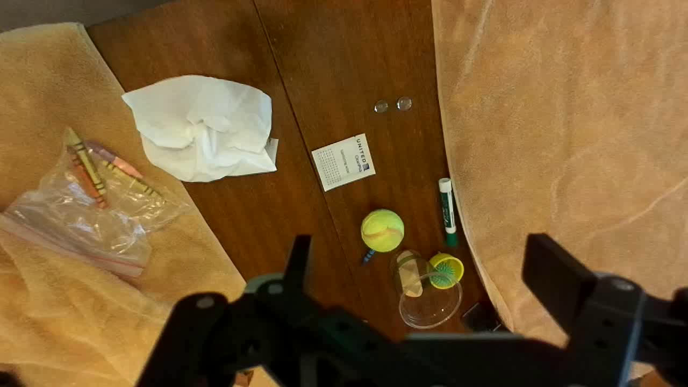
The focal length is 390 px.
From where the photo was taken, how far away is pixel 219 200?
54.9 centimetres

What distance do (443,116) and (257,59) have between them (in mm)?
269

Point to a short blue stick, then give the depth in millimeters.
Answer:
(368, 256), 634 millimeters

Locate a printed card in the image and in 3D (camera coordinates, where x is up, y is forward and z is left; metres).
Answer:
[344,162], at (0.048, 0.565, 0.002)

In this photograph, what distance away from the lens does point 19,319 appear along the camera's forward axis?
0.52 meters

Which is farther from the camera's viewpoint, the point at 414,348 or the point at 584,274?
the point at 584,274

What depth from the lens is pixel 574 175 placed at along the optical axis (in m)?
0.66

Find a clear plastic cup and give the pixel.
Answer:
(426, 312)

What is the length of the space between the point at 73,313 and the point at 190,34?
0.40m

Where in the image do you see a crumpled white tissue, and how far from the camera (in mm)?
(201, 127), 486 mm

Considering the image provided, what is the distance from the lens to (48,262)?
491 mm

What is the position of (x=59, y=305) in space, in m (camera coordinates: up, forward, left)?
(-0.146, 0.525, 0.381)

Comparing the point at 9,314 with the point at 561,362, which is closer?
the point at 561,362

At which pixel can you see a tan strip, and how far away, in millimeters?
(410,274), 604 millimeters

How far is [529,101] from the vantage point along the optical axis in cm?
59.2

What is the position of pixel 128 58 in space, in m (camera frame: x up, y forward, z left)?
(0.160, 0.461, 0.254)

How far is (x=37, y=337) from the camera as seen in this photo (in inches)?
21.09

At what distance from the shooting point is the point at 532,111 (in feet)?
1.96

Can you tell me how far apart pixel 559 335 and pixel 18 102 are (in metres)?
0.94

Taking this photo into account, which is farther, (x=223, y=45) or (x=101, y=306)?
(x=101, y=306)

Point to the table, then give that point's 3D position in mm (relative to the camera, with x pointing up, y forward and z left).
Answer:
(349, 65), at (171, 518, -5)

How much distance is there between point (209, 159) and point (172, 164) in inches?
1.93

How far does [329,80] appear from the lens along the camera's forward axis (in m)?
0.52
